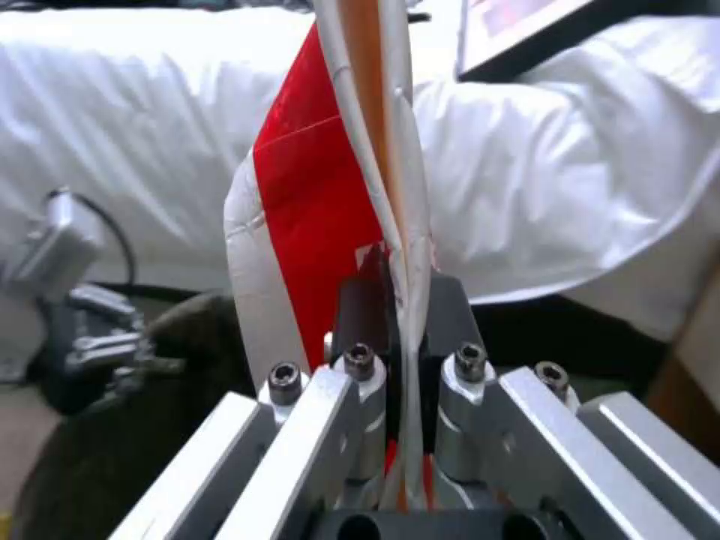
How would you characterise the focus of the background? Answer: Soft and somewhat blurred.
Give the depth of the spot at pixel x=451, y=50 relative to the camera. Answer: 23.4in
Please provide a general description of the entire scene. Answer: A metal gripper in the foreground holds a creased, flexible-looking item coloured red, white and orange. Glossy white fabric stretches across the background, and another blurred mechanical device is visible at the left.
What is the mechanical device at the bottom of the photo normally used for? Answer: It is normally used for grasping and holding objects.
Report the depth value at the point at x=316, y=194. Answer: 5.9in
